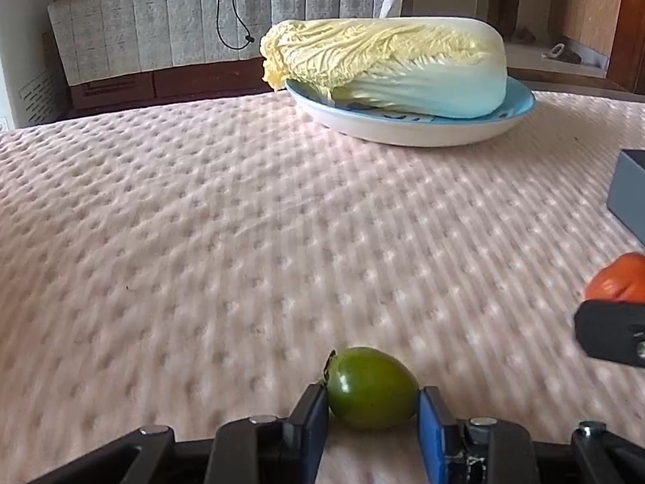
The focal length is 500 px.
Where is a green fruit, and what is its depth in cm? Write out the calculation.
Pixel: (373, 392)
Edge pixels: (327, 388), (418, 388)
Span in pixels = 418 − 327 = 91 px
Actual span ≈ 2.8 cm
Distance = focal length × actual span ÷ span in pixels = 500 × 2.8 ÷ 91 = 15.4 cm
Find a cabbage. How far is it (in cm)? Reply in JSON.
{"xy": [435, 66], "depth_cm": 34.0}
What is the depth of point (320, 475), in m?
0.15
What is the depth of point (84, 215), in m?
0.27
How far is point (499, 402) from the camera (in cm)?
17.9
